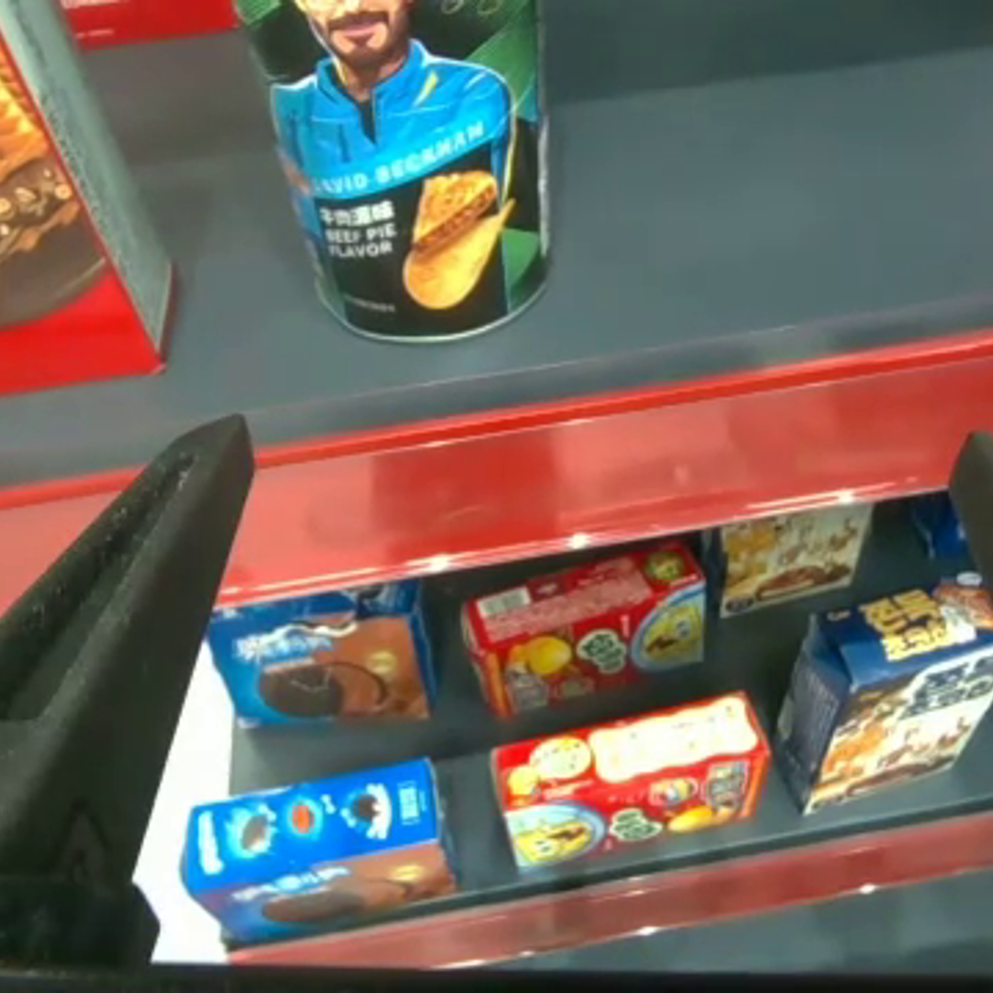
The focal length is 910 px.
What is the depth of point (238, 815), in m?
0.461
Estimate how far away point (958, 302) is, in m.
0.228
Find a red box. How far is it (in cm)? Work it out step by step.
Location: (619, 784)
Edge pixels: (504, 810), (767, 749)
Size in pixels = sqrt((767 - 504)^2 + (810 - 749)^2) = 270 px
Physical size ≈ 14.1 cm
Depth = focal length * physical size / size in pixels = 910 * 14.1 / 270 = 47.5 cm
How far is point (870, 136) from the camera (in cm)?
28.2
